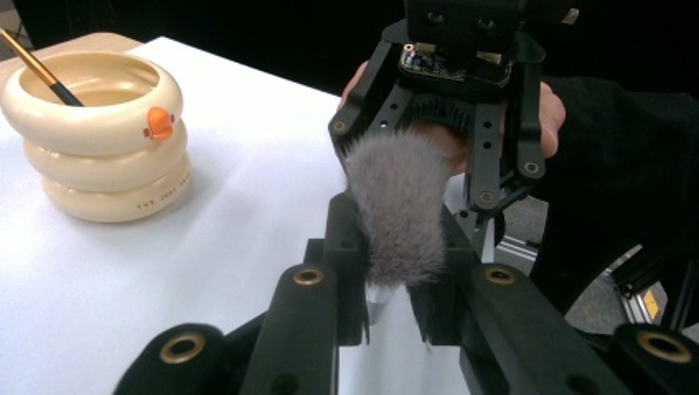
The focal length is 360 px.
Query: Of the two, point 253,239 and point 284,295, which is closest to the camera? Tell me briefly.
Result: Point 284,295 is closest.
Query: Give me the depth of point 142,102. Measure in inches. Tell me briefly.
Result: The depth is 9.0 inches.
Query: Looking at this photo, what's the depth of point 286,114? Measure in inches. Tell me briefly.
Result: Its depth is about 16.8 inches.
